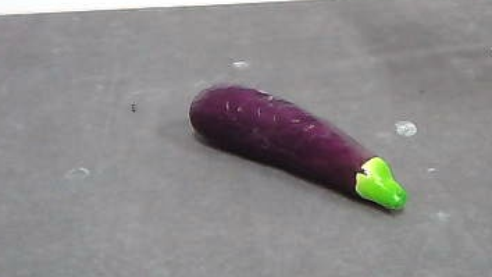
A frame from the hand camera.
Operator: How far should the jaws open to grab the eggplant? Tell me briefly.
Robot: Edge to edge, the eggplant spans 1.5 inches.
